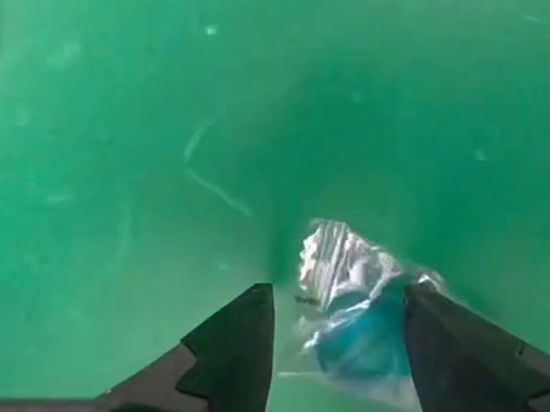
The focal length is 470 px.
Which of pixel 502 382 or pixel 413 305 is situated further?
pixel 413 305

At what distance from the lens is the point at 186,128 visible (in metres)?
0.109

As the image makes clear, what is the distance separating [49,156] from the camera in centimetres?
11.6

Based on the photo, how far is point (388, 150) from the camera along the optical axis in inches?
4.13

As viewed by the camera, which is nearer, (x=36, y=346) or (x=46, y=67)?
(x=46, y=67)

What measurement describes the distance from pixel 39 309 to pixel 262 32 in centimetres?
9.8

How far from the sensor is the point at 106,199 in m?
0.118

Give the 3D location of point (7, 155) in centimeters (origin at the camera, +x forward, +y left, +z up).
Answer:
(11.7, 6.5, 1.2)

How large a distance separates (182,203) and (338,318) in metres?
0.050

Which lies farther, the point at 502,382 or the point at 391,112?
the point at 391,112

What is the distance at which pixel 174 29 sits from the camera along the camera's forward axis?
102mm

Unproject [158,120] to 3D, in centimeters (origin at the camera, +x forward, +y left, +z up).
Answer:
(10.9, 2.7, 1.9)

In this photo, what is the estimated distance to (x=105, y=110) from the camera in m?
0.110

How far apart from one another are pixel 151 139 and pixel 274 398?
8.2 cm

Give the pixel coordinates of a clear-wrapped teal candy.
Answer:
(358,329)

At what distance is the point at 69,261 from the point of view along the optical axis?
126 millimetres

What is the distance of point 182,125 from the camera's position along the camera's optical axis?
0.109 metres

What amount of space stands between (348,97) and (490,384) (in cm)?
6.4
